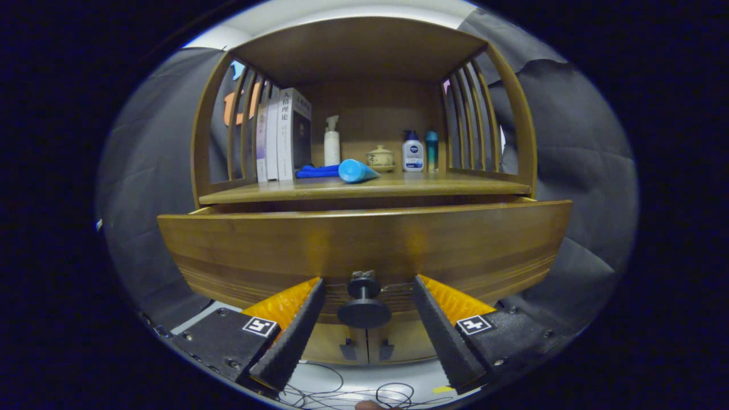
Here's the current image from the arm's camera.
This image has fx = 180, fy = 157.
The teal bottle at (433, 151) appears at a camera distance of 0.489 m.
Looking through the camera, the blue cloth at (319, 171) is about 0.383 m away.
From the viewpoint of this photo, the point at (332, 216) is 0.131 m away.
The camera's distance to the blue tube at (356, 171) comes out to 0.215 m.
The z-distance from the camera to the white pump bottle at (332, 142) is 0.460 m.
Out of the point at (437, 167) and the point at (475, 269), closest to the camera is the point at (475, 269).
